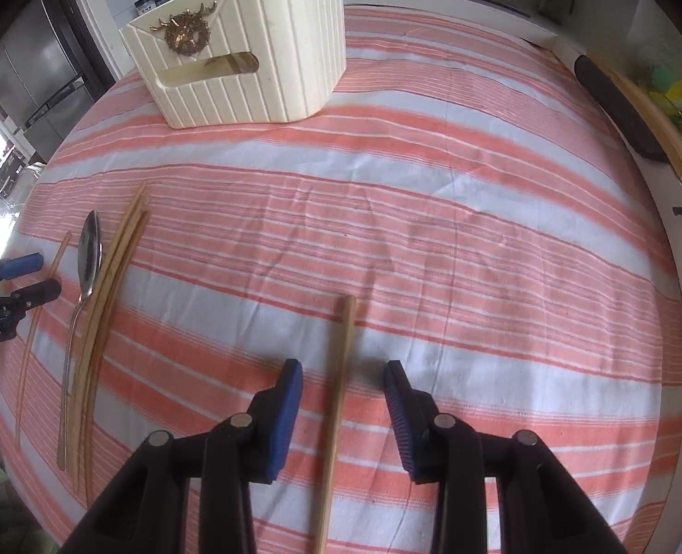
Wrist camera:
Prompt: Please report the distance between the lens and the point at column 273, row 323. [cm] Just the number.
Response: 13.3

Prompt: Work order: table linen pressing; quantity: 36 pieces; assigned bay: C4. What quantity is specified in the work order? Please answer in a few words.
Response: 36 pieces

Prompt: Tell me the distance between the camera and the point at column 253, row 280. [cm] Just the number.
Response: 14.1

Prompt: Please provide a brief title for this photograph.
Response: Robot Gripper at a Table

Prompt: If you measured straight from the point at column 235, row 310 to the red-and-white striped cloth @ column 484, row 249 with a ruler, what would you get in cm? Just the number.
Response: 13.7

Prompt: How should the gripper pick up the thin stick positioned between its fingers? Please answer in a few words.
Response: Close gently around its shaft

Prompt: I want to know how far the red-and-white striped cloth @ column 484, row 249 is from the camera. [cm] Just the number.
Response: 14.2

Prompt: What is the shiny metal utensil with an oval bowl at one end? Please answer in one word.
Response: Spoon

